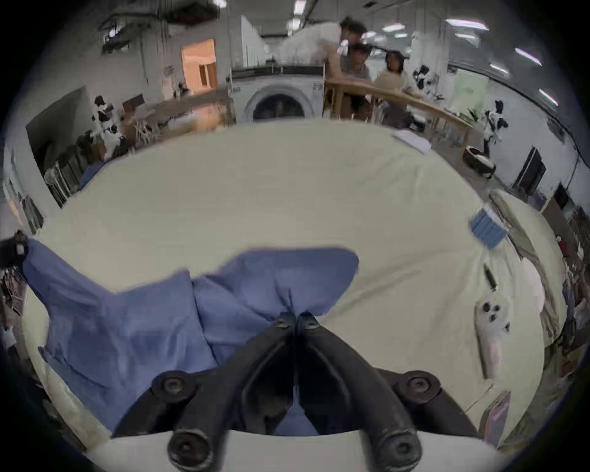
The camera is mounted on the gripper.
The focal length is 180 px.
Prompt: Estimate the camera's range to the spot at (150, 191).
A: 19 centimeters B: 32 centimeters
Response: B: 32 centimeters

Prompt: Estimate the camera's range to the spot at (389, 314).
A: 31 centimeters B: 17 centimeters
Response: B: 17 centimeters

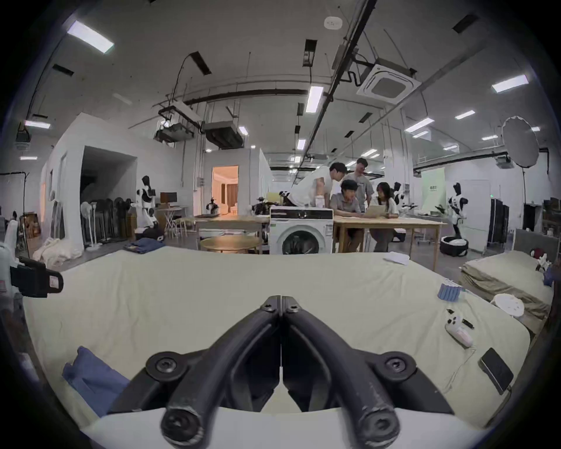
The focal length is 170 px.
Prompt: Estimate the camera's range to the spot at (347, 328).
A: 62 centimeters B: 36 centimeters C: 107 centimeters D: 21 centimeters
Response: B: 36 centimeters

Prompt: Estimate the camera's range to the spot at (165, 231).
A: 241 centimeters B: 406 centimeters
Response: B: 406 centimeters

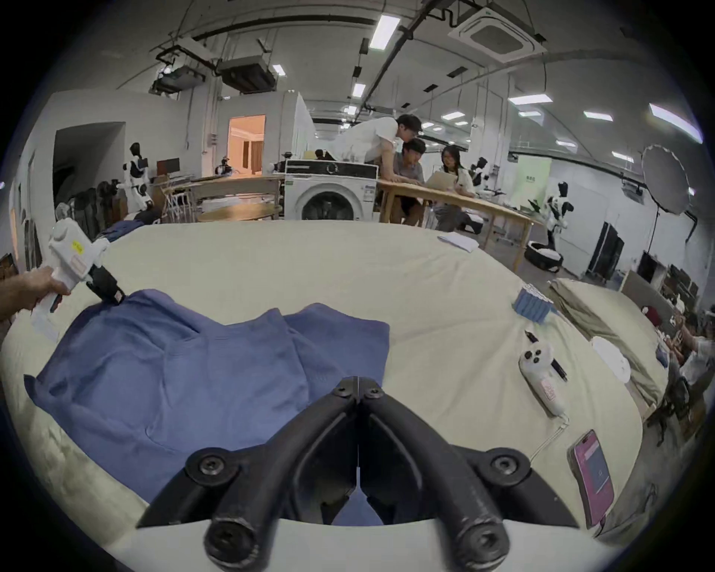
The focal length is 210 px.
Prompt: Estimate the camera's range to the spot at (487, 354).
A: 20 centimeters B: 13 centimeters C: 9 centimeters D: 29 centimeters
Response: D: 29 centimeters

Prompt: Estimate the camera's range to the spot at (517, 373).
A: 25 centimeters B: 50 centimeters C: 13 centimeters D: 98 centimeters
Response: A: 25 centimeters

